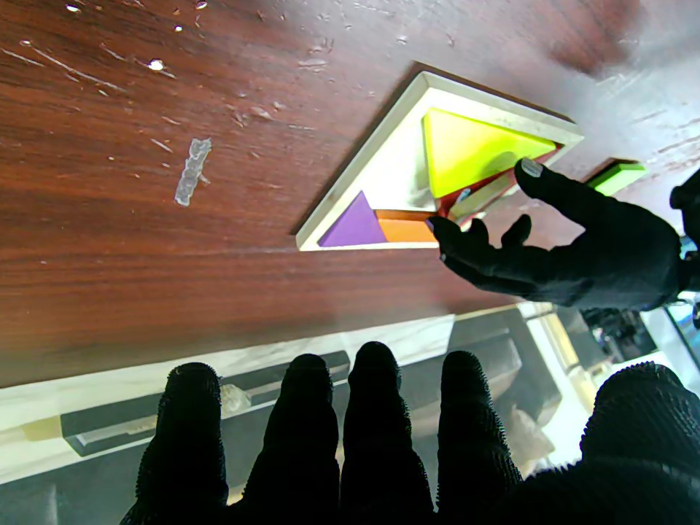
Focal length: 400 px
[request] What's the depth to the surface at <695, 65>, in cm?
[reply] 25.2 centimeters
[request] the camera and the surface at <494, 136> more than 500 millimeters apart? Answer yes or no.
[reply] no
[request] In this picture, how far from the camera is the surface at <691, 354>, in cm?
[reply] 151.6 centimeters
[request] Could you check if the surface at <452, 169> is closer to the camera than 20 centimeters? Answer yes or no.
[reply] no
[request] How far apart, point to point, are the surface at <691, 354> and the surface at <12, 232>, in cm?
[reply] 207.2 centimeters
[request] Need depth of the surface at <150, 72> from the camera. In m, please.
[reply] 0.158 meters
